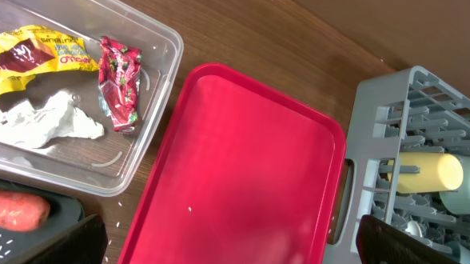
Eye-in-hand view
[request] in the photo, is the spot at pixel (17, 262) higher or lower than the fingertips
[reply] lower
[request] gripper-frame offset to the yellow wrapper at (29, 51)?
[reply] left 0.212 m, then up 0.034 m, then forward 0.208 m
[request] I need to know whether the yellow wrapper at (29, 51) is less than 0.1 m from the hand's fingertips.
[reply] no
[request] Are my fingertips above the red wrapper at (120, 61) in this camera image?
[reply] no
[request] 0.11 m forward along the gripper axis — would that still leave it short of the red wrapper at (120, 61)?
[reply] yes
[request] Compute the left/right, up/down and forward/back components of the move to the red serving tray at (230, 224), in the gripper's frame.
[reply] left 0.004 m, then down 0.209 m, then forward 0.213 m
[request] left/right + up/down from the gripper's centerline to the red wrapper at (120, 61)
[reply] left 0.144 m, then up 0.014 m
